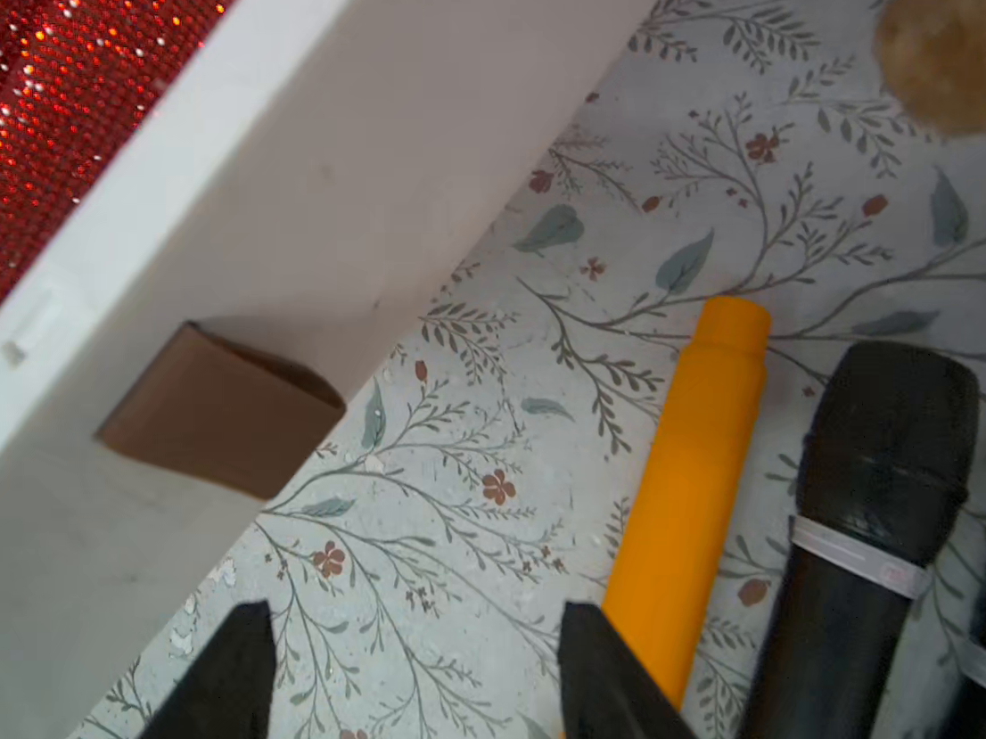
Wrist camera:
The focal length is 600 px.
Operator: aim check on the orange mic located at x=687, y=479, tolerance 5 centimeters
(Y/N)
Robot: N
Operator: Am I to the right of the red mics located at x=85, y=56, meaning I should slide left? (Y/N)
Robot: Y
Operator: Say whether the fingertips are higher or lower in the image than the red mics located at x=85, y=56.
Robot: lower
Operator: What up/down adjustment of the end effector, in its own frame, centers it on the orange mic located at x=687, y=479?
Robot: down by 6.5 centimeters
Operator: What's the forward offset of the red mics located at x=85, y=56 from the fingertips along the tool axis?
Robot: 7.2 centimeters
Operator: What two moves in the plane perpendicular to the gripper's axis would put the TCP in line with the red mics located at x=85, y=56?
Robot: left by 7.2 centimeters, up by 7.4 centimeters
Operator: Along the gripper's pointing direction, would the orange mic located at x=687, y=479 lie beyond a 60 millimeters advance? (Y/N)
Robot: Y
